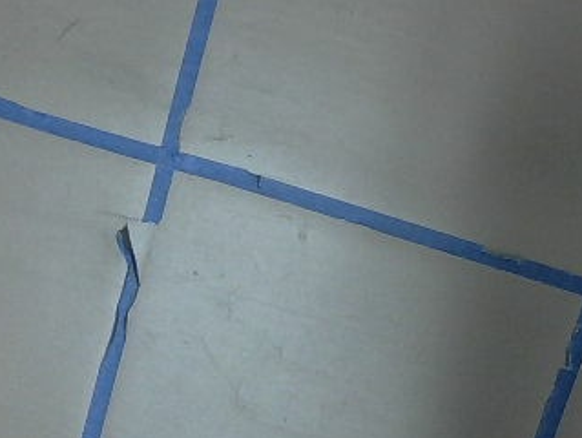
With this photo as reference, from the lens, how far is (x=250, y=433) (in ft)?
1.597

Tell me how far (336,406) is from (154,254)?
0.433 ft

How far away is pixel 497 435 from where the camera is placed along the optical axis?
18.39 inches

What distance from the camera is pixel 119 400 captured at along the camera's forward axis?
494 mm

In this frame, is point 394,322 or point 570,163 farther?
point 394,322

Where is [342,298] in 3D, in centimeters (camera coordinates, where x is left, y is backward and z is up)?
(-2.8, -46.4, -4.3)

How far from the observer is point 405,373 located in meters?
0.467

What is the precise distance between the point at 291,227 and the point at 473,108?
0.383 feet

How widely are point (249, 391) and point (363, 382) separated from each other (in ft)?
0.213

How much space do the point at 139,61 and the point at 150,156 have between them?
5.2 cm

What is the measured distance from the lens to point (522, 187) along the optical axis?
43.9 centimetres

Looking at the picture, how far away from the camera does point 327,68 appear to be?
1.450 feet

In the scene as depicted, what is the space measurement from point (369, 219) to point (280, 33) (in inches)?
4.34

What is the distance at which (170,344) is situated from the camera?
483 millimetres

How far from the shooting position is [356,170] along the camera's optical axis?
45.0 cm

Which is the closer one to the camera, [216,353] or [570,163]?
[570,163]

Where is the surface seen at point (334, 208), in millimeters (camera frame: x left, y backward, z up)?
(-24, -456, 5)

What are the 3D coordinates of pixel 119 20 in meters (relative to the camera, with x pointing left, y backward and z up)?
(0.092, -0.453, 0.106)

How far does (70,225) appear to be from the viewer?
0.478 meters

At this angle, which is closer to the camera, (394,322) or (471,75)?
(471,75)

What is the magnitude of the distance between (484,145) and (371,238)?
0.257ft
